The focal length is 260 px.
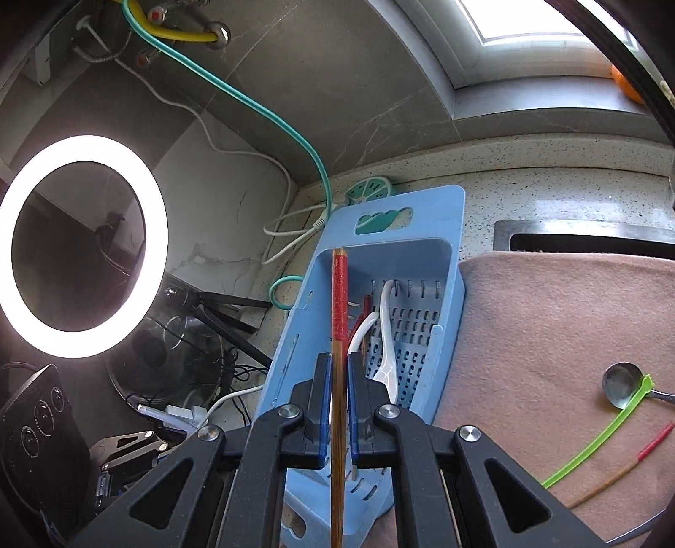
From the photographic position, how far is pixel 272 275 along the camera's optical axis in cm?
49.3

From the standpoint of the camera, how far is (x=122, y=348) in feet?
1.348

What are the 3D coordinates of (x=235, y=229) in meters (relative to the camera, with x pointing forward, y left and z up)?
(0.443, 0.191, 0.117)

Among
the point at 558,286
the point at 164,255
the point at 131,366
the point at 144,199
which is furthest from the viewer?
the point at 131,366

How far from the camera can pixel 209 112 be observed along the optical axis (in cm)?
36.0

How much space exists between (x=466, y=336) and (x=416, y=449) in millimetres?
170

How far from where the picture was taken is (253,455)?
5.7 cm

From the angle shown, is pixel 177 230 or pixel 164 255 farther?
pixel 177 230

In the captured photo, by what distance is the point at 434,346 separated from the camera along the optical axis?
0.554 feet

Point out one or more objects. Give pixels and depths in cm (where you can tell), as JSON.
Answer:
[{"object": "bright ring light", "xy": [80, 249]}, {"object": "red-tipped chopstick", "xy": [338, 295], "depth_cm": 12.6}, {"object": "pink cloth", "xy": [549, 316], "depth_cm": 15.9}, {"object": "green plastic spoon", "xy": [599, 440]}, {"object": "metal spoon", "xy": [620, 386]}, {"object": "basket", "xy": [422, 219], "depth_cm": 22.8}]

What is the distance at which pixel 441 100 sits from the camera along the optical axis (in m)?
0.242

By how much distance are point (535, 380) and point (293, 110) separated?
457 mm

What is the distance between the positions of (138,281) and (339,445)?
0.302 meters

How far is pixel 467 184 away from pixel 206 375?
0.624 m

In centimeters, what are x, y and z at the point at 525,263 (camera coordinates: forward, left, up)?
(18.9, -16.6, 2.6)

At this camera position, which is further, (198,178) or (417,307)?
(198,178)

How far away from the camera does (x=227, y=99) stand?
324 millimetres

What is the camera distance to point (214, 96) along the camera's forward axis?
320mm
